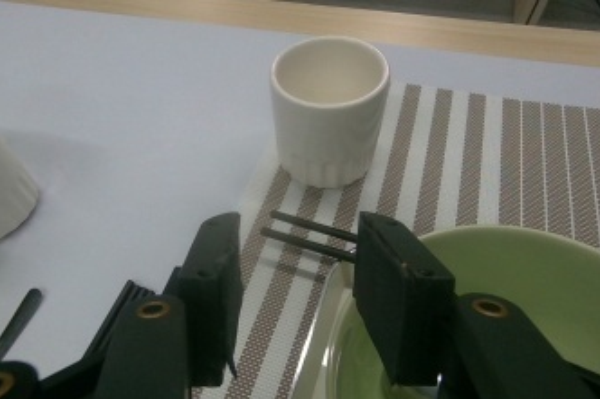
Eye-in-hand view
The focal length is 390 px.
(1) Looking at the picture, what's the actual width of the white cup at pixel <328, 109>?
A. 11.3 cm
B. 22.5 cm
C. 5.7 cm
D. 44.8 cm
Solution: C.
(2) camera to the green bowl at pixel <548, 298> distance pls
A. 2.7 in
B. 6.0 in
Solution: B.
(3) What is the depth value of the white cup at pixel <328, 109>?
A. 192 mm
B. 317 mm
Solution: A.
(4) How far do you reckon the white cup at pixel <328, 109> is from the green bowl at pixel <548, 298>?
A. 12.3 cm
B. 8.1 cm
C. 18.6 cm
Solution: A.
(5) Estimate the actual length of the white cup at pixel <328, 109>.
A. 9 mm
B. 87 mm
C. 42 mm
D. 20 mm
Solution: B.
